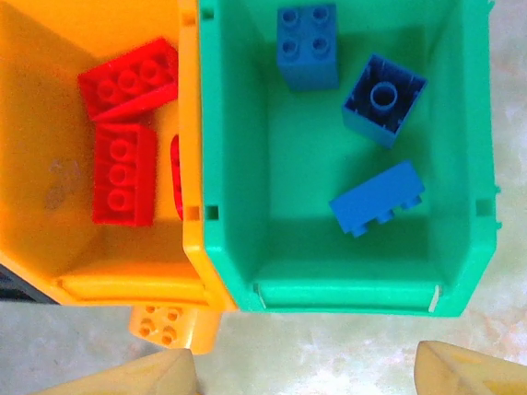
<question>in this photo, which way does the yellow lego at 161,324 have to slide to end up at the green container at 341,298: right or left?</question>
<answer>Right</answer>
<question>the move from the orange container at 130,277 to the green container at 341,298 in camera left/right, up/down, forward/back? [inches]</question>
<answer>Right 4.7 in / down 0.3 in / back 0.6 in</answer>
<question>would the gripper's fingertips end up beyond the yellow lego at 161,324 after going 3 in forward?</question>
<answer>No</answer>
